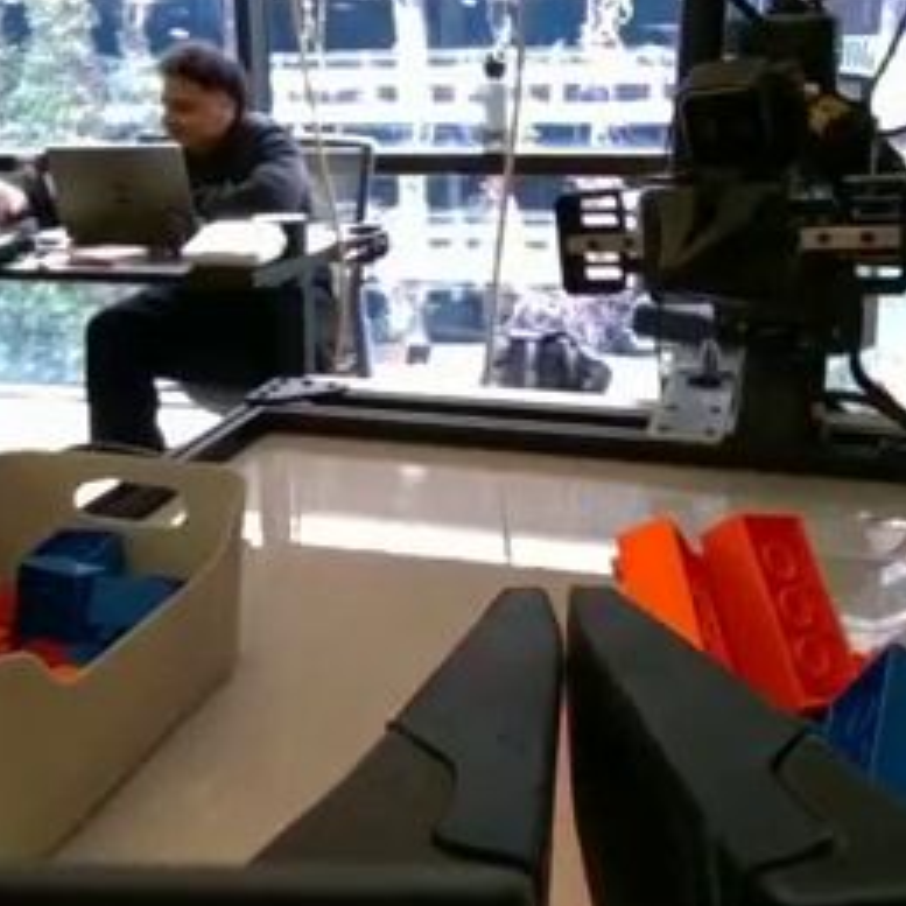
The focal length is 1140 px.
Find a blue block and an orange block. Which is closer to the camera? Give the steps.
Blue block: pixel (50, 578), depth ≈ 45.4 cm
Orange block: pixel (799, 662), depth ≈ 34.4 cm
Depths: 34.4 < 45.4
Closer to the camera: orange block
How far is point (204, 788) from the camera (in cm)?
41.6
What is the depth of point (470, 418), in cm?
82.3
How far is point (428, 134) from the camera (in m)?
3.199
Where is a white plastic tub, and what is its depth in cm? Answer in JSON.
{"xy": [5, 750], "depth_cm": 34.9}
